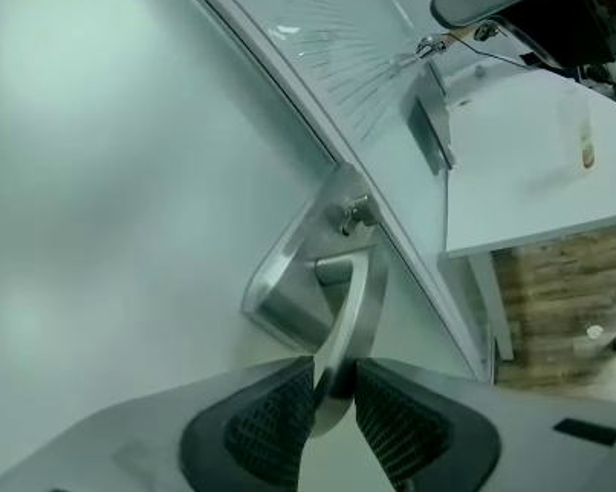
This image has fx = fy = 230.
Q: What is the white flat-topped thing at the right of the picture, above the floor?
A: It is a white table.
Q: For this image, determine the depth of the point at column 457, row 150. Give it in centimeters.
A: approx. 70.5 cm
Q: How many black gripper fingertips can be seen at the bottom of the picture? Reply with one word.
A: Two
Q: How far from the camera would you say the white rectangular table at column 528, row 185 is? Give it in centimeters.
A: approx. 41.6 cm
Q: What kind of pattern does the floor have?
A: Brown wood grain
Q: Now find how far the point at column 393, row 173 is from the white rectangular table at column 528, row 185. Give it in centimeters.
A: approx. 36.7 cm
